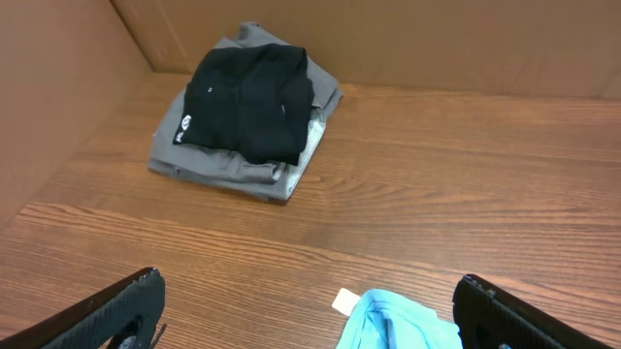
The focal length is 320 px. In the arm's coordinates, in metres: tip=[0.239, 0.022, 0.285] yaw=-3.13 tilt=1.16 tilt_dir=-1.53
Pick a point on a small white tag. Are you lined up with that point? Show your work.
Small white tag: at (346, 301)
Spot straight below the gripper: below the image
Offset right in the image ≈ 0.027 m
Offset up in the image ≈ 0.092 m
Image right, in the arm's axes = (cos(yaw), sin(yaw)) = (cos(-3.13), sin(-3.13)) = (-1.000, -0.012)
Image up, in the arm's axes = (-sin(yaw), cos(yaw)) = (0.012, -1.000)
Move = offset right × image right + offset up × image up = 0.027 × (-1.000, -0.012) + 0.092 × (0.012, -1.000) = (-0.026, -0.092) m
Target = tip + move = (0.239, 0.022) + (-0.026, -0.092) = (0.213, -0.070) m
Length of the move = √((-0.026)² + (-0.092)²) = 0.096 m
Lined up (within 0.02 m)? 0.096 ≥ 0.02, so no
